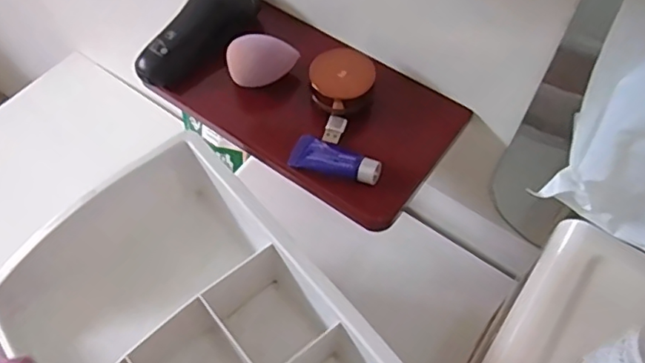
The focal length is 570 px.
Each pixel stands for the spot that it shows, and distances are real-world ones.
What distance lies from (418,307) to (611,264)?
9.14 inches

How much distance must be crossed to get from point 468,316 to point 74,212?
0.395 meters

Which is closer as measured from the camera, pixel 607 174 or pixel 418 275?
pixel 607 174

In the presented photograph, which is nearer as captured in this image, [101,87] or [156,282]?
[156,282]

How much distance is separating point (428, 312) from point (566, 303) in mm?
212

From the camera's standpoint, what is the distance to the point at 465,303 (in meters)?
0.594

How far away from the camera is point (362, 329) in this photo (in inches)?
14.78

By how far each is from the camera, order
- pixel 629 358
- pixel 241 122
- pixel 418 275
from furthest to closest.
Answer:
1. pixel 418 275
2. pixel 241 122
3. pixel 629 358

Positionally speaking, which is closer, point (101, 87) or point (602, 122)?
point (602, 122)

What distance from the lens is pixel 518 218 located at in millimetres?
650

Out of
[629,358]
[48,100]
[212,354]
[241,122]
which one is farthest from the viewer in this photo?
[48,100]

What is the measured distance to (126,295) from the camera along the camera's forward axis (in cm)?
43.4

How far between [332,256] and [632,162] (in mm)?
371

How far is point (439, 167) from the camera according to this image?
0.526 metres

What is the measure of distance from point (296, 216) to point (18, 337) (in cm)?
34.1

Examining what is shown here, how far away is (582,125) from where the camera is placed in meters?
0.371

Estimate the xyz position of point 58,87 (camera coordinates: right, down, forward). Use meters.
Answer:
(-0.479, -0.170, 1.019)

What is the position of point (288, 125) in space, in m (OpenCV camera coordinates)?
(-0.030, -0.049, 0.494)

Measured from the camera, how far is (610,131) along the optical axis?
35.5 cm

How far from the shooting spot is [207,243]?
45.5cm

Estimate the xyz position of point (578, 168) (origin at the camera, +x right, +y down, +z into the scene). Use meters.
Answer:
(0.172, -0.009, 0.384)

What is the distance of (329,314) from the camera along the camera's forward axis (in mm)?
375

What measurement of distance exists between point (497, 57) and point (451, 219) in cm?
31.4
